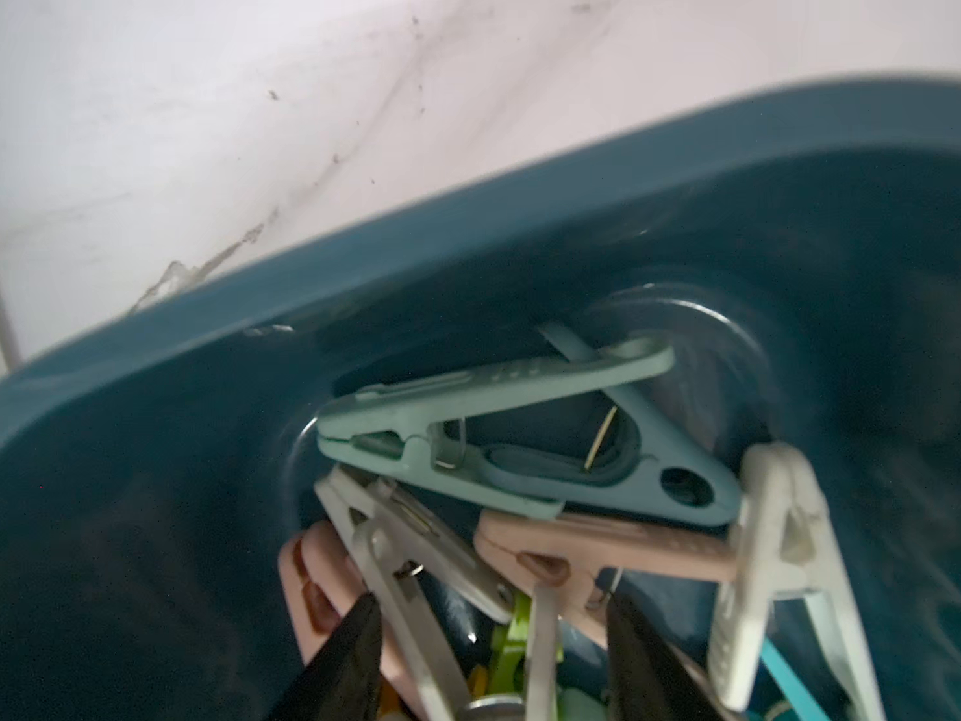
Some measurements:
Should the camera swing left or right to carry the white clothespin at column 782, row 537 away from the centre of the view?
=> left
Gust hitting the white clothespin at column 782, row 537 on its outward-facing side: would it move left or right in the photo?
=> left
